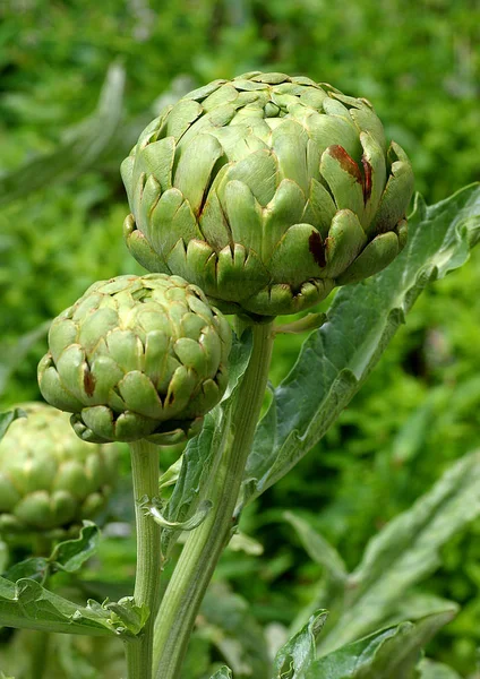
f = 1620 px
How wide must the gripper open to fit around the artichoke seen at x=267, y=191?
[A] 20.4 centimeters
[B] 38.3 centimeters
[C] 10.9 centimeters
C
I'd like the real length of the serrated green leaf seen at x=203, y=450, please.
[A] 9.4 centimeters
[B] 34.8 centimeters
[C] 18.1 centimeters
A
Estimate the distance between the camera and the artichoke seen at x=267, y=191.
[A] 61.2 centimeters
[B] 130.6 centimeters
A
